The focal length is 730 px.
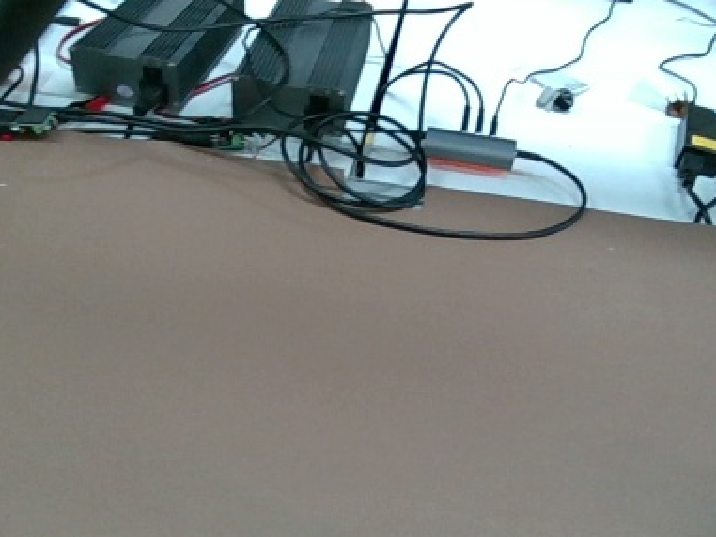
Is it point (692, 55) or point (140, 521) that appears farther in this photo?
point (692, 55)

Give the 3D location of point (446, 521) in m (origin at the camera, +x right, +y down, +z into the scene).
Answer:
(0.056, 0.160, 0.449)

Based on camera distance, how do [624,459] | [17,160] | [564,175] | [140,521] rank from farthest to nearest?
1. [564,175]
2. [17,160]
3. [624,459]
4. [140,521]

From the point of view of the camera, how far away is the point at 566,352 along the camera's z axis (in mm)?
571

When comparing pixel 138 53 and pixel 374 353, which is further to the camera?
pixel 138 53

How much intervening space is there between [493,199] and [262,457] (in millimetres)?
369

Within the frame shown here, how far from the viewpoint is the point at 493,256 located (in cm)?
65.5

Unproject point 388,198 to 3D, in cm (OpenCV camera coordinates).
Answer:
(2.9, -6.6, 70.3)

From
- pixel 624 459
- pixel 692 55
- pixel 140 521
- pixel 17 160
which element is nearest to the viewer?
pixel 140 521

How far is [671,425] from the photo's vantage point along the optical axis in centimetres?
52.2

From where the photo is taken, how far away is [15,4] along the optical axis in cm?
8.3

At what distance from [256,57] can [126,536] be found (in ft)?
1.758

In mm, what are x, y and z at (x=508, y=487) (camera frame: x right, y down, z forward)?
(99, 145, 472)

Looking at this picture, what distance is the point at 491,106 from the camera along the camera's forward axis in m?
0.887

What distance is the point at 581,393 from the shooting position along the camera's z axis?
0.540 meters

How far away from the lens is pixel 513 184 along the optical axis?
748 mm

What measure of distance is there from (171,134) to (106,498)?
1.366 ft

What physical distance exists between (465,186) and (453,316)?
192mm

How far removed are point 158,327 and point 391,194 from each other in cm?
26.6

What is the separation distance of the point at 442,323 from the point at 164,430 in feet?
0.759

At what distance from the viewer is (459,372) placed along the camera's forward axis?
1.794 ft

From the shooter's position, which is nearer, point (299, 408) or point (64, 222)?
point (299, 408)

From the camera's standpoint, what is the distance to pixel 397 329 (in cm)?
57.5
